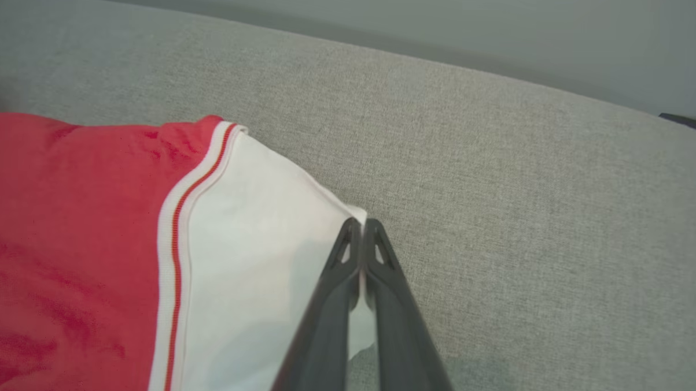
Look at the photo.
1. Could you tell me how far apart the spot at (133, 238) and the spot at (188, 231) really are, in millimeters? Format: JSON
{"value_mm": 31}
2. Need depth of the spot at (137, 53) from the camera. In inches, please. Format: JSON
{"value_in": 8.2}
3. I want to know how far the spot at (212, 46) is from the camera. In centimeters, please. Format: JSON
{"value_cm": 21.4}
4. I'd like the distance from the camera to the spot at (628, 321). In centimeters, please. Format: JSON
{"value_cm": 15.5}
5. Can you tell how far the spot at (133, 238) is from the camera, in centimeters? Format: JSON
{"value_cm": 15.4}
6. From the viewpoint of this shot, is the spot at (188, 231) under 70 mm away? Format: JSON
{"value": false}
